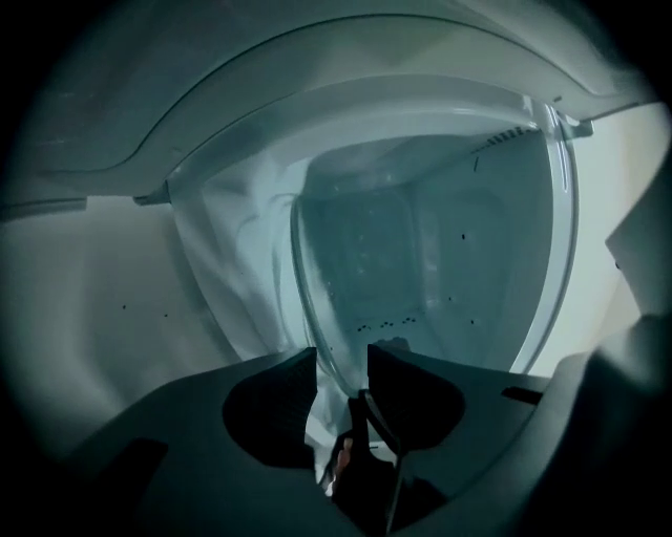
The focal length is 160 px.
How far does the surface at x=336, y=230 lie from the point of view of this shot, in centimetres? Reply in plain English.
Answer: In this image, the depth of the surface at x=336, y=230 is roughly 27.5 centimetres.
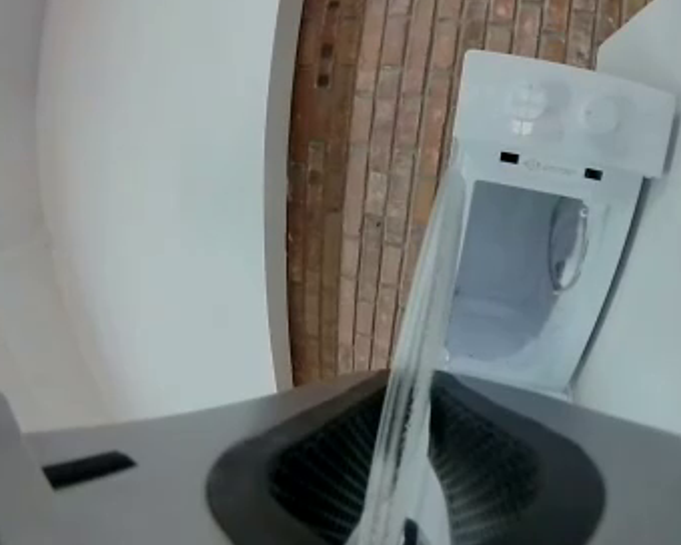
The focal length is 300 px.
How far does the surface at x=511, y=67 lie from the point of view of this shot, in centimetres? Reply in plain English.
Answer: In this image, the depth of the surface at x=511, y=67 is roughly 22.9 centimetres.
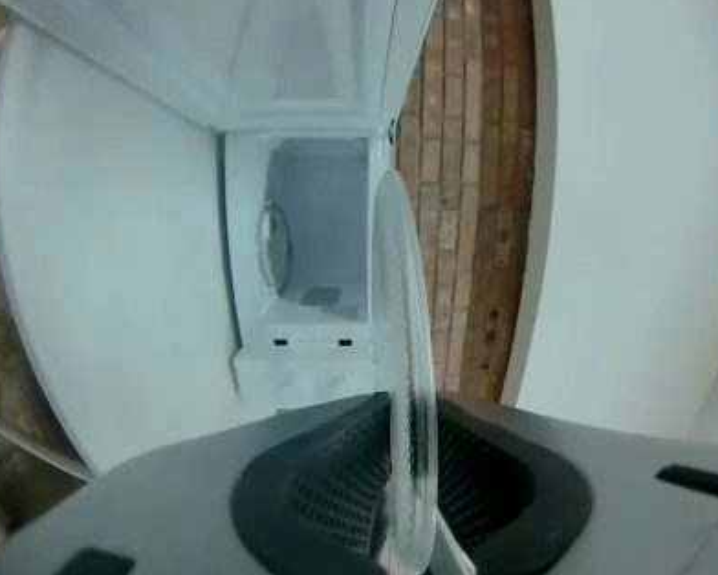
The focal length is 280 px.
How far does the surface at x=328, y=422 lie from the point of view of this shot, in centimetres? Reply in plain English.
Answer: In this image, the depth of the surface at x=328, y=422 is roughly 8.6 centimetres.
